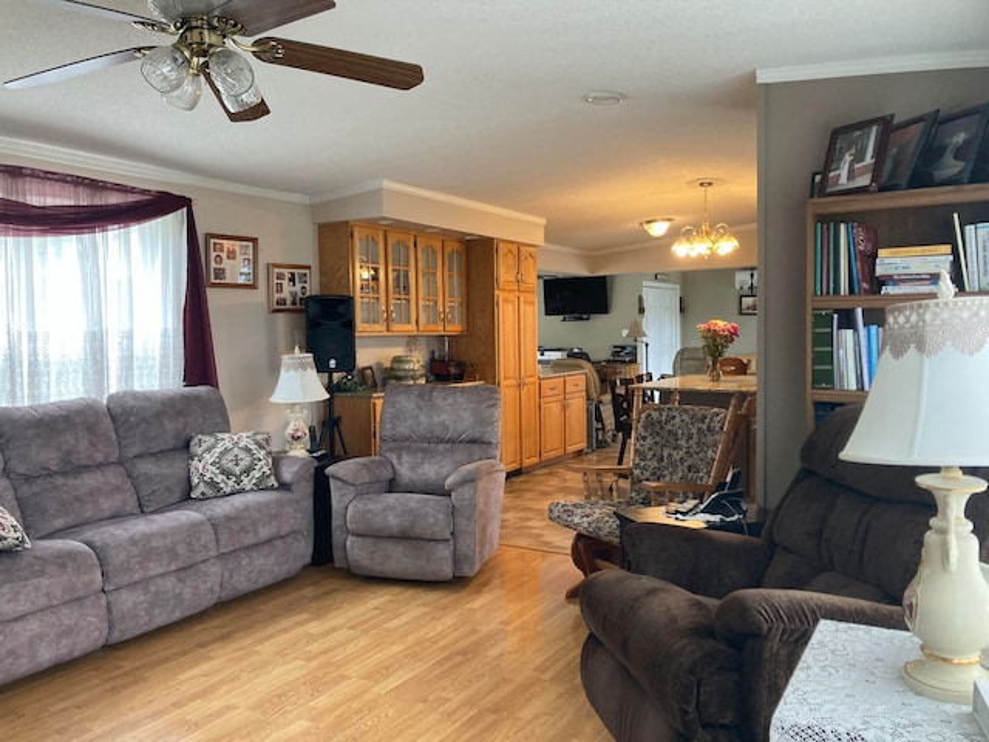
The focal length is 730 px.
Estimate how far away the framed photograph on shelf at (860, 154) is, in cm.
288.7
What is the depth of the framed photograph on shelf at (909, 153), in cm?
279.7
